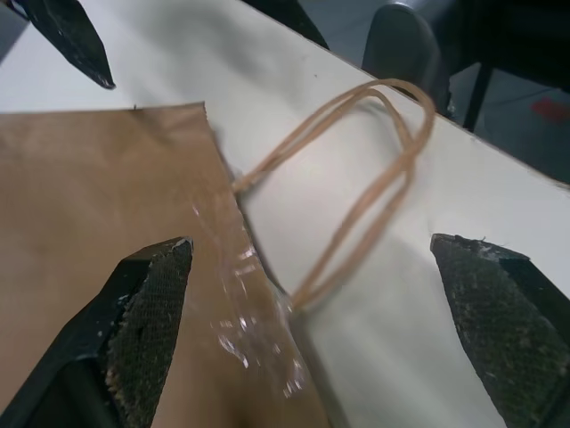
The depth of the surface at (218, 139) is 19.8 cm.
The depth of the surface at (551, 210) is 11.3 cm.
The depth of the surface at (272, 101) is 19.0 cm.
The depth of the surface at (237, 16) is 23.3 cm.
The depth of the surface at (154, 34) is 28.1 cm.
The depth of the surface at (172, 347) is 8.4 cm.
